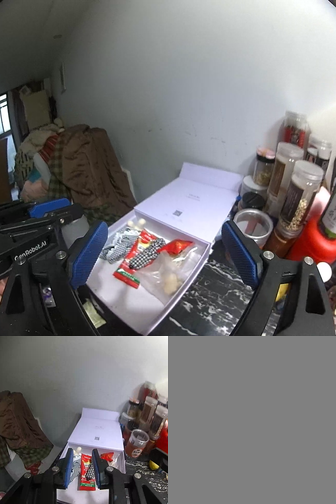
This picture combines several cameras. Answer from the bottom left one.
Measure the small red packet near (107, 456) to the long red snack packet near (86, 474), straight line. Approximately 3.7 inches.
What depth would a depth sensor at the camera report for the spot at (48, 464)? Approximately 23.8 inches.
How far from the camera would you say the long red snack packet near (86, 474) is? Approximately 10.2 inches.
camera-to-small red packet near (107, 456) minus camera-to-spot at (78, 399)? Approximately -10.5 inches.
